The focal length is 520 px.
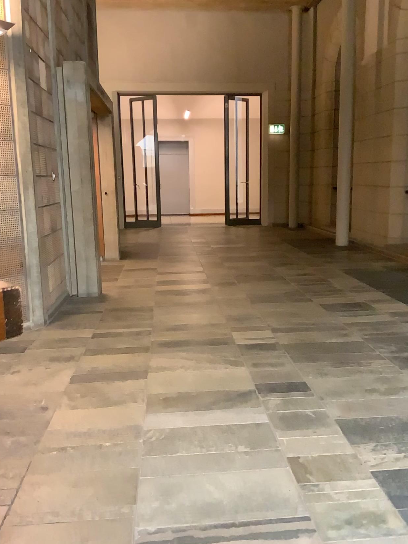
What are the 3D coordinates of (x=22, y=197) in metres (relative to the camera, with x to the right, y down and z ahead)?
(-1.38, -0.57, 4.00)

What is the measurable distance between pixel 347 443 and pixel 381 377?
845 mm

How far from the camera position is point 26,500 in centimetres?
193

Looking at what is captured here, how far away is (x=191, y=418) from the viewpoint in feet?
8.37

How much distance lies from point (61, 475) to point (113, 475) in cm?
20

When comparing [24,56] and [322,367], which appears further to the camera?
[24,56]

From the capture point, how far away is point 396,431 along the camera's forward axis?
7.79 ft

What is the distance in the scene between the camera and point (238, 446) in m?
2.28

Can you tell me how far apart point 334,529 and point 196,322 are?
2.55 metres

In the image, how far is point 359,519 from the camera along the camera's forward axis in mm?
1770

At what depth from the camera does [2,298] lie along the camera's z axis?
1.15m

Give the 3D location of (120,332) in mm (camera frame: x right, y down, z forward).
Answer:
(-634, 461, 3995)

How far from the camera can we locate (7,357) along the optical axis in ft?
11.5

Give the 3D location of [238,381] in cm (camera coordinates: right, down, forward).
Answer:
(20, 63, 299)

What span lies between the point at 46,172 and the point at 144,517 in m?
3.38

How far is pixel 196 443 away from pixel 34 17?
3599 millimetres

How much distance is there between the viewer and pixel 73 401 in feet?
9.10

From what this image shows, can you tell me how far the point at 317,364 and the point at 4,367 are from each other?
1.94 m

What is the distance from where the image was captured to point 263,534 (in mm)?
1714
